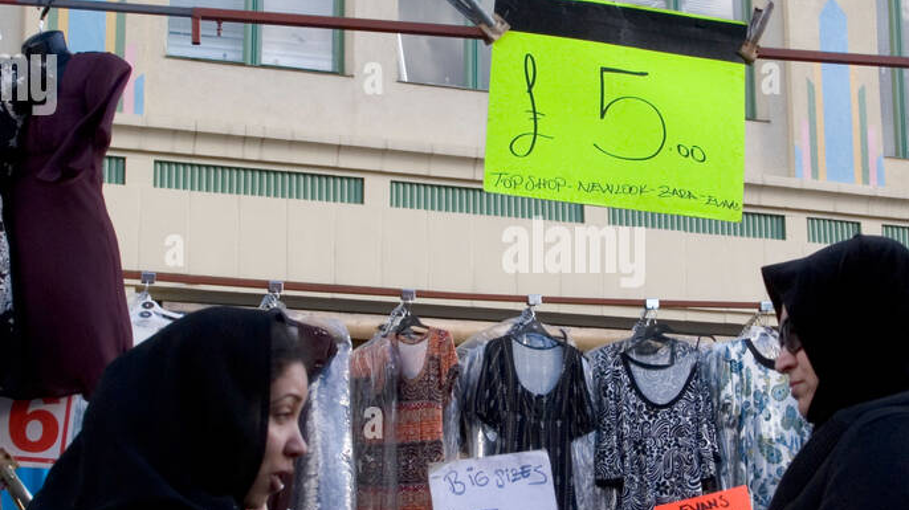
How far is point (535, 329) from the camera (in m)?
8.20
